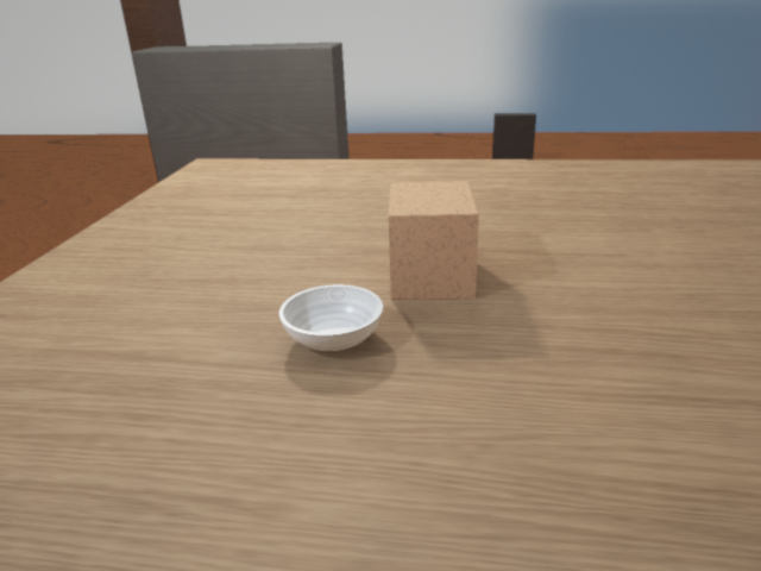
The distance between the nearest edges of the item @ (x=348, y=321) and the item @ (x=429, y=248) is 42 mm.
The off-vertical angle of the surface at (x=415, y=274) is 0°.
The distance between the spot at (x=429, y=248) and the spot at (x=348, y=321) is 105 mm.
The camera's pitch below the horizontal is 27°.
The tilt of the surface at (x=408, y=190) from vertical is 90°.
